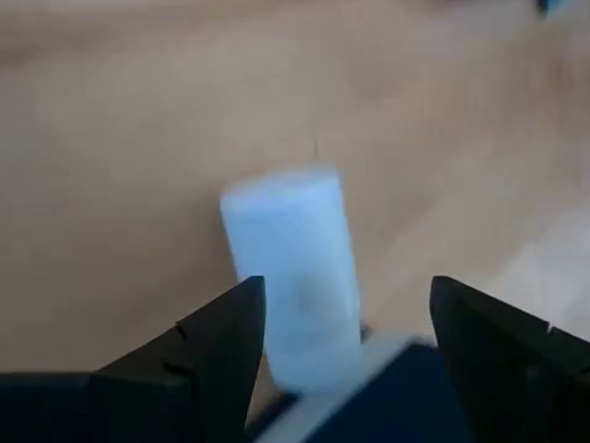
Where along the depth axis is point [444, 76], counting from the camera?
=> 199 mm
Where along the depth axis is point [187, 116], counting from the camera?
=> 129 mm
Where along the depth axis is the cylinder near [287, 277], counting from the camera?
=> 136 mm
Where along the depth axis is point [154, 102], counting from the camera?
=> 123 mm
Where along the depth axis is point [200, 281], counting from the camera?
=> 140 mm
